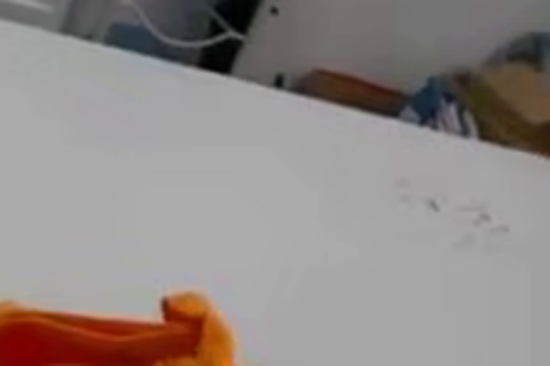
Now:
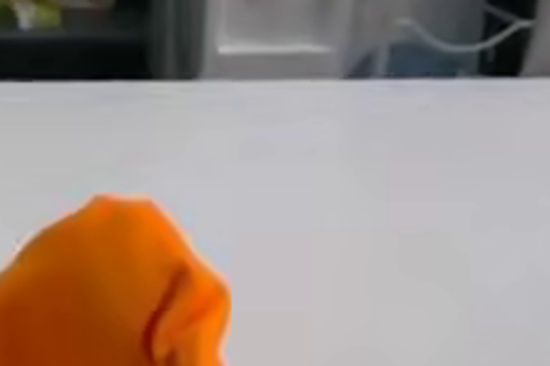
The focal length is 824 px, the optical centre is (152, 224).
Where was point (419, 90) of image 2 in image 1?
[21, 36]
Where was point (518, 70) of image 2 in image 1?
[224, 78]
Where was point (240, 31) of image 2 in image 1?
out of view
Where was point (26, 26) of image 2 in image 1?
out of view
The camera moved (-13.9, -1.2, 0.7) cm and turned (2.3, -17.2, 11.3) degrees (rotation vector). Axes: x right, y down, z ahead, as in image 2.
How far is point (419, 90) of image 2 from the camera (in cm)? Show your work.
Same point in image 1: (21, 36)
Lens distortion: small
Without the rotation = (21, 36) rotated by (-2.3, 17.2, -11.3) degrees = (238, 76)
Parallax in x = 238 - 419 = -181 px
Pixels from centre = 238 - 152 = 86 px
Depth = (focal length * move right - pixels from centre * move ahead) / parallax = (824 * (-13.9) - 86 * 0.7) / (-181) = (-11453.6 - 60.2) / (-181) = -11513.8 / (-181) = 63.6 cm
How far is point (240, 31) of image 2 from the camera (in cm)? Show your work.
Same point in image 1: out of view, so can't triangulate
Depth ≈ 158.9 cm
